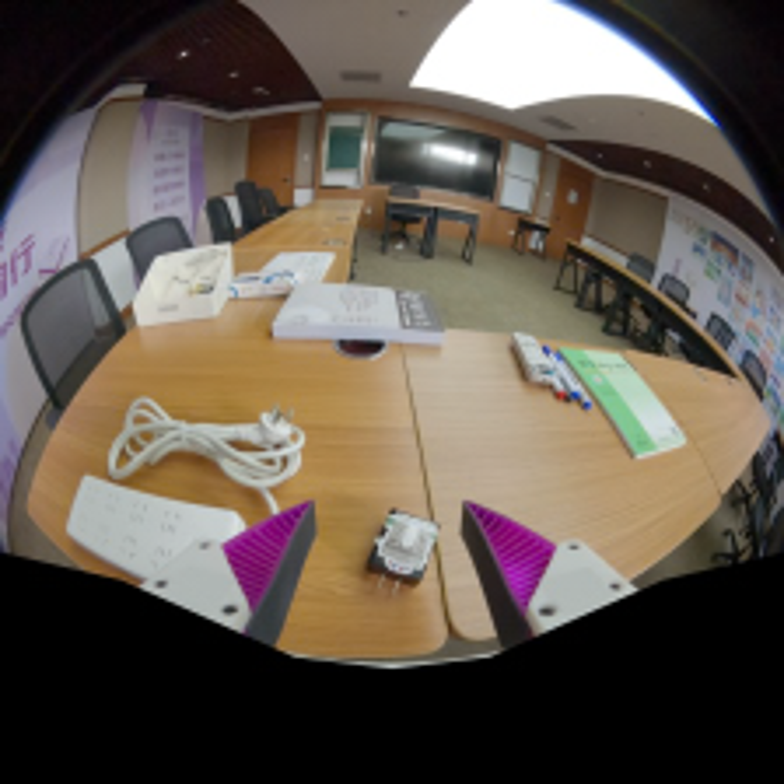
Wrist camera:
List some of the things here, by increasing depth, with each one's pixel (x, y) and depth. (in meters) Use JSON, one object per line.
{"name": "white power strip", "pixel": [575, 582], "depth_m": 0.069}
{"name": "green book", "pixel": [642, 421], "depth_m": 0.390}
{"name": "white box", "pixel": [166, 295], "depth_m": 0.480}
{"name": "thick white book", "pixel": [309, 309], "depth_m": 0.511}
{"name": "black mesh chair", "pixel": [222, 229], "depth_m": 1.471}
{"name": "black mesh chair", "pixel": [250, 204], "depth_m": 1.930}
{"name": "black mesh chair", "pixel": [267, 197], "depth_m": 2.310}
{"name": "black mesh chair", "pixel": [621, 306], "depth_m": 2.572}
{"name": "black mesh chair", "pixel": [400, 218], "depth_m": 3.705}
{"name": "large black screen", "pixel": [407, 152], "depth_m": 3.966}

